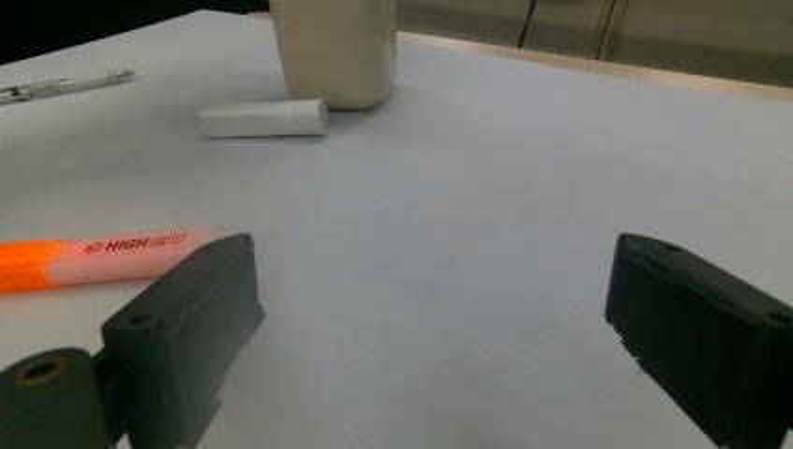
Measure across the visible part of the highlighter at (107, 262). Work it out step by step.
True size ~ 2.1 cm
Edges: (106, 238), (109, 281)
Apparent size = sqrt((109 - 106)**2 + (281 - 238)**2) = 43 px
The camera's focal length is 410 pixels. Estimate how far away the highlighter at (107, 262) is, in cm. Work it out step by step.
Depth = focal length * true size / apparent size = 410 * 2.1 / 43 = 20.0 cm
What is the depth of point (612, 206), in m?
0.230
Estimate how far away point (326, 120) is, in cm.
30.0
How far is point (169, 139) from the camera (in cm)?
30.1
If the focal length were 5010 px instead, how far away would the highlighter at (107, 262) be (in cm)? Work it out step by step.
Depth = focal length * true size / apparent size = 5010 * 2.1 / 43 = 244.7 cm
